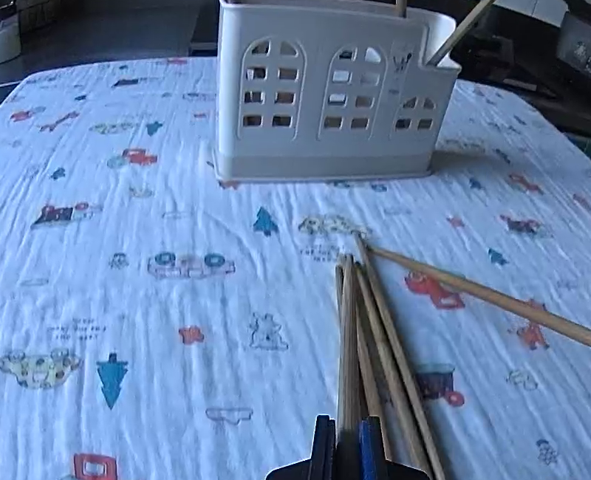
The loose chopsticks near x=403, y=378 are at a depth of 0.23 m.
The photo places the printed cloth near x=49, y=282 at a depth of 0.26 m.
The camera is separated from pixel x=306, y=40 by 0.30 m.
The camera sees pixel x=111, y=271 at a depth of 0.28 m.
